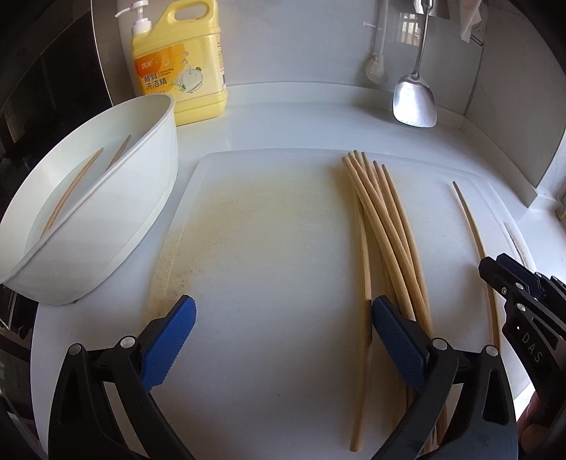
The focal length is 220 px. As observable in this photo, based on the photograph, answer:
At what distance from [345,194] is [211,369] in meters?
0.156

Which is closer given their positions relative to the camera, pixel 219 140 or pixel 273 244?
pixel 273 244

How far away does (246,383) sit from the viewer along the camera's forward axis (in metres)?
0.091

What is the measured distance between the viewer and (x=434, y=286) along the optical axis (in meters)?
0.119

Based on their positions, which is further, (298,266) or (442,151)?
(442,151)

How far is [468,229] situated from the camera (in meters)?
0.149

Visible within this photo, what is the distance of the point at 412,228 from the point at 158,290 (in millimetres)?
189

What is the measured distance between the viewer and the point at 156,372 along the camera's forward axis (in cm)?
6.0

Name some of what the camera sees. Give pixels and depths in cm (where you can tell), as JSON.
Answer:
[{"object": "white cutting board", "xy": [265, 247], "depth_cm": 14.0}, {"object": "yellow dish soap bottle", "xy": [184, 63], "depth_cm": 20.7}, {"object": "white holder", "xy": [88, 219]}]

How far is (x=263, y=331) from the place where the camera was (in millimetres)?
108

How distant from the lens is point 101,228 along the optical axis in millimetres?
102

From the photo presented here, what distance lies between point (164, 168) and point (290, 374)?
17.1cm

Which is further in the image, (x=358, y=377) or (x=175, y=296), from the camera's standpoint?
(x=175, y=296)

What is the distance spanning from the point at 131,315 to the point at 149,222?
7.5cm

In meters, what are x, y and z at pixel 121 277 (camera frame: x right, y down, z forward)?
(-0.128, 0.033, 0.135)

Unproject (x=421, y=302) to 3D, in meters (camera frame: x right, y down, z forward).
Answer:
(0.078, 0.037, 0.101)

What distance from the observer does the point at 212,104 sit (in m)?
0.276

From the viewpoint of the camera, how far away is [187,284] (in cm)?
12.4
